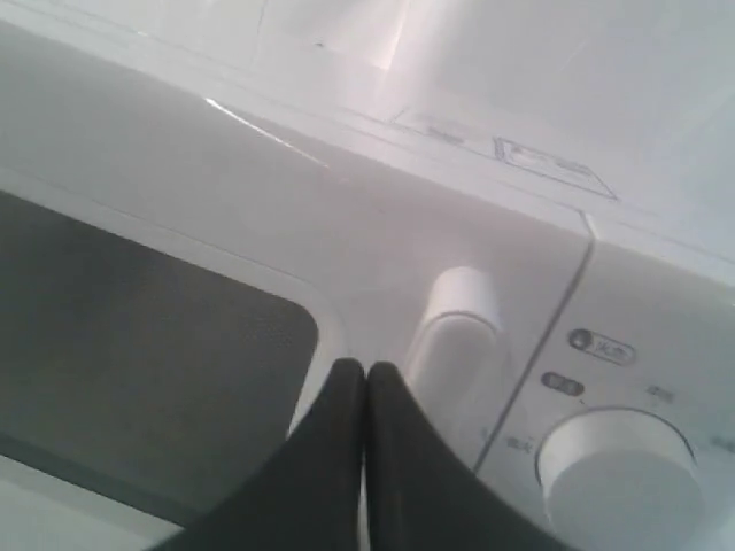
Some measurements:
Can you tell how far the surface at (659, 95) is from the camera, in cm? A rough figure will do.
52 cm

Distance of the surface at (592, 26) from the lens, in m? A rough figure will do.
0.51 m

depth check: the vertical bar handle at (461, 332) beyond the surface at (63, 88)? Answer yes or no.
no

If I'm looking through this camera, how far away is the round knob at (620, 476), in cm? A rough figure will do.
15 cm

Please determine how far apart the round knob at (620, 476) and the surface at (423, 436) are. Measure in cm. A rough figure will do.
9 cm

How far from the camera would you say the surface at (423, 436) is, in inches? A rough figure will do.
3 in

